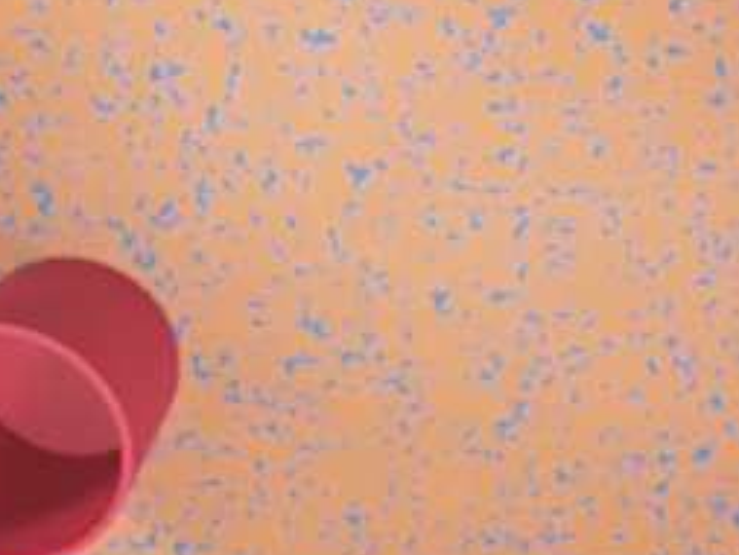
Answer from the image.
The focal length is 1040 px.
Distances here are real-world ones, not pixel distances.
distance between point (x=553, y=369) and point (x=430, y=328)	54 mm
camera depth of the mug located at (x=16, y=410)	433 mm
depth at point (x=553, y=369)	433 mm
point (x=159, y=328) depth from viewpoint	410 mm
